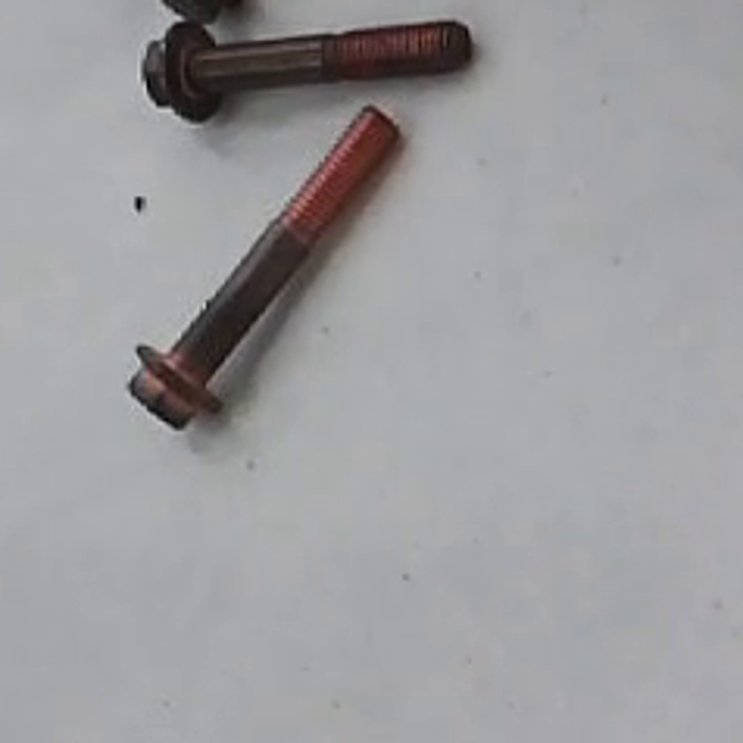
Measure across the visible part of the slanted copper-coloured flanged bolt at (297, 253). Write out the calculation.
Actual span: about 7.2 cm
Edge pixels: (150, 412), (399, 144)
Span in the image = sqrt((399 - 150)^2 + (412 - 144)^2) = 366 px
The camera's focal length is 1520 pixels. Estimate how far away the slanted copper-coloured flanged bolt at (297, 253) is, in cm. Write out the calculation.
Distance = focal length * actual span / span in the image = 1520 * 7.2 / 366 = 29.9 cm
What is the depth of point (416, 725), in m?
0.26
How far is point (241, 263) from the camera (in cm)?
30.3
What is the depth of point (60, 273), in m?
0.35
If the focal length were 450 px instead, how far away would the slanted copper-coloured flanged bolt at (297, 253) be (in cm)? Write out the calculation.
Distance = focal length * actual span / span in the image = 450 * 7.2 / 366 = 8.9 cm
